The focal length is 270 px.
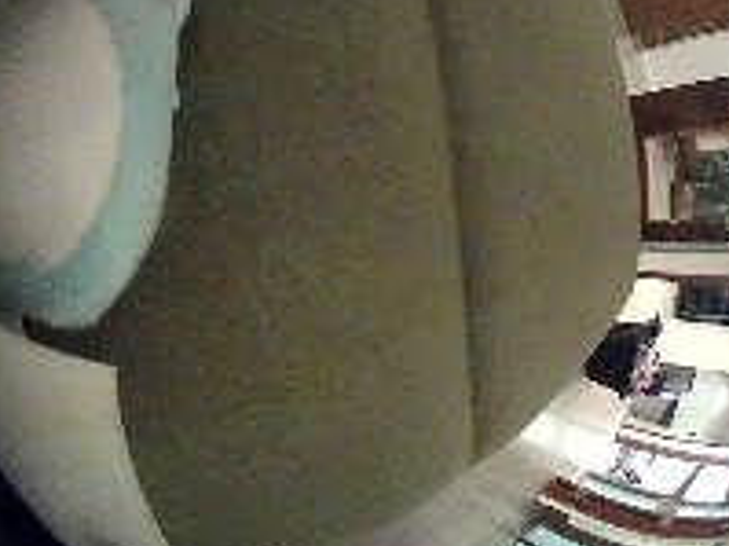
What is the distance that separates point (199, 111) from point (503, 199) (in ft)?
0.67

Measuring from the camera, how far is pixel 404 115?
0.14 metres

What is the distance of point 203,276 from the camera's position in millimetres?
120

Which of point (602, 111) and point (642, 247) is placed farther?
point (642, 247)

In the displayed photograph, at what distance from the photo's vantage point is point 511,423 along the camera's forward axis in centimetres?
27.2

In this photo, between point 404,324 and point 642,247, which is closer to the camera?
point 404,324

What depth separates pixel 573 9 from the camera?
198 mm

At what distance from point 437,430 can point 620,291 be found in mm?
465

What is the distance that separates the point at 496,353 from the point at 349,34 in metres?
0.26

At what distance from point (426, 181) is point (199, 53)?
14.1 cm

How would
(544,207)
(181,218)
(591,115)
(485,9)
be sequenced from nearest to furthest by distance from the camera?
(181,218) < (485,9) < (544,207) < (591,115)

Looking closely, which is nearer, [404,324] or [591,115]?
[404,324]

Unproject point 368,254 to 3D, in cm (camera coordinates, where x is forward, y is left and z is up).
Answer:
(15.1, -0.2, 1.0)

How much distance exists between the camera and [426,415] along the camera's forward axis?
20.3 cm

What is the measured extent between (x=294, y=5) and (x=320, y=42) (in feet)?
0.09

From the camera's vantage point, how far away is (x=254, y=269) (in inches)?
5.05

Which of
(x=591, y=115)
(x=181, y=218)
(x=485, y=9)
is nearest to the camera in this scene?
(x=181, y=218)

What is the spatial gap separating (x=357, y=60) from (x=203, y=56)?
0.08 metres

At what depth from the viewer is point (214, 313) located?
125 mm

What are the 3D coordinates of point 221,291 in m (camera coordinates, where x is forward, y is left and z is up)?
(0.125, 0.066, -0.011)

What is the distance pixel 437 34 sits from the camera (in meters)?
0.13

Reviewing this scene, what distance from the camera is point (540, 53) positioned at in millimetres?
178

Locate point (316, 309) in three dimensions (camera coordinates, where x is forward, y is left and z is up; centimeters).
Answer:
(14.6, 2.4, -1.9)
